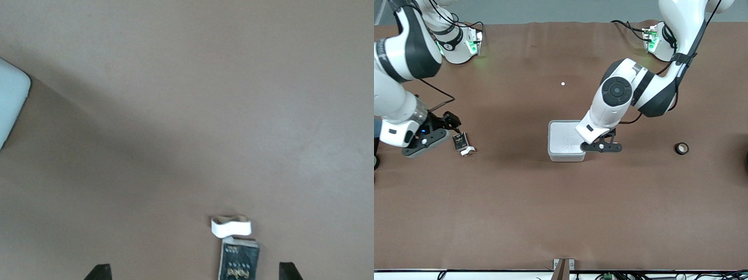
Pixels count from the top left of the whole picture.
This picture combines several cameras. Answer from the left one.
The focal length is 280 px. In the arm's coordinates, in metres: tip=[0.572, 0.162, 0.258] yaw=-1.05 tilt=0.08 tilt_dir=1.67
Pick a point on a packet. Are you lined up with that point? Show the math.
Packet: pixel (238, 265)
Spot straight below the gripper: (217, 190)
Gap right in the picture ~ 0.030 m
Gap up in the picture ~ -0.104 m
Picture right, in the arm's axes = (cos(yaw), sin(yaw)) = (cos(-1.05), sin(-1.05)) = (0.498, -0.867)
Picture up, in the arm's axes = (-sin(yaw), cos(yaw)) = (0.867, 0.498)
Move = gap right * picture right + gap up * picture up = 0.030 * (0.498, -0.867) + (-0.104) * (0.867, 0.498) = (-0.075, -0.078) m
New position = tip + move = (0.572, 0.162) + (-0.075, -0.078) = (0.497, 0.084) m
Distance to move = sqrt((-0.075)**2 + (-0.078)**2) = 0.108 m
Lined up (within 0.02 m)? 0.108 >= 0.02, so no
